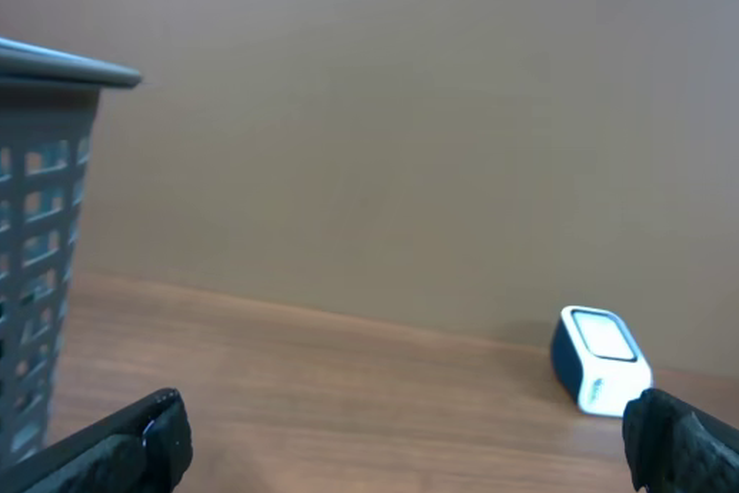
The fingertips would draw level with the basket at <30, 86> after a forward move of 11.8 cm.
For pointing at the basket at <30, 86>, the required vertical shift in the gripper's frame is up.
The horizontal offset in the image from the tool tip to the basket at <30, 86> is 14.9 cm left.
